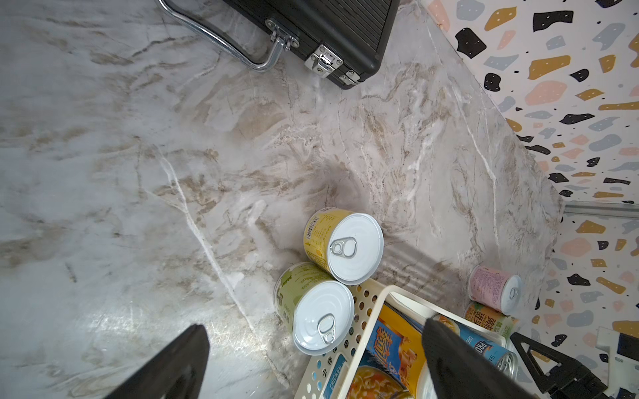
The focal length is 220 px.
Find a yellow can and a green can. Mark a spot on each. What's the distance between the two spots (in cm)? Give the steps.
Yellow can: at (342, 234), depth ~ 23.5 cm
Green can: at (314, 304), depth ~ 22.7 cm
Offset across the image ~ 7.1 cm
Depth offset = 23.5 - 22.7 = 0.8 cm
Straight-line distance = sqrt(offset across the image**2 + depth offset**2) = sqrt(7.1**2 + 0.8**2) = 7.1 cm
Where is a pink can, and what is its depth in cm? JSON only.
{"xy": [493, 286], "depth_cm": 42.7}
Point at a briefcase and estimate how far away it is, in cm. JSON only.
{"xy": [335, 34], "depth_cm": 20.6}
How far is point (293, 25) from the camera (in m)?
0.205
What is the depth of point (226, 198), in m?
0.235
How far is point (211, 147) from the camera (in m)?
0.223
